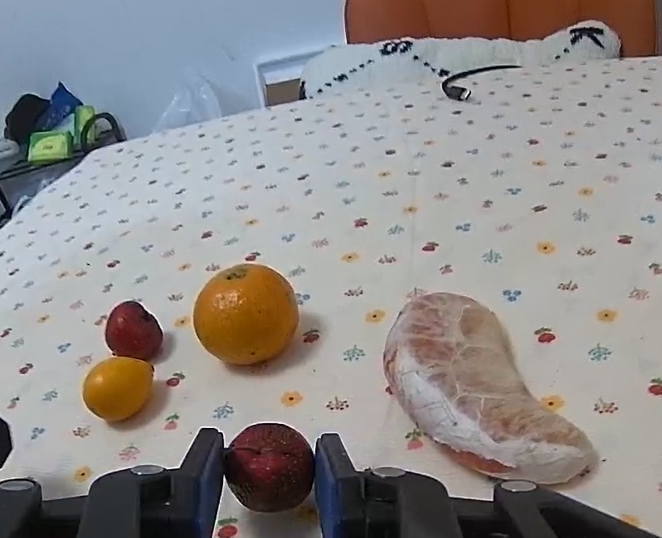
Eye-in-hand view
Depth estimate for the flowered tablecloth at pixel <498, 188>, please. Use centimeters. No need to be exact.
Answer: In camera coordinates, the flowered tablecloth at pixel <498, 188> has a depth of 30 centimeters.
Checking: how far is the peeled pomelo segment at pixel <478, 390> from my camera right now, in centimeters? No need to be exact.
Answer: The range from the camera to the peeled pomelo segment at pixel <478, 390> is 17 centimeters.
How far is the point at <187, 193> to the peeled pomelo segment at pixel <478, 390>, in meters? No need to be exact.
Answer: A string stretched from the point at <187, 193> to the peeled pomelo segment at pixel <478, 390> would measure 0.28 meters.
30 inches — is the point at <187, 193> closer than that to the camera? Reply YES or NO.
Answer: YES
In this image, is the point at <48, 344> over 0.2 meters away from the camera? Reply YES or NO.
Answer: YES
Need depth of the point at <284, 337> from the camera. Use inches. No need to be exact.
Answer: The point at <284, 337> is at a depth of 9 inches.
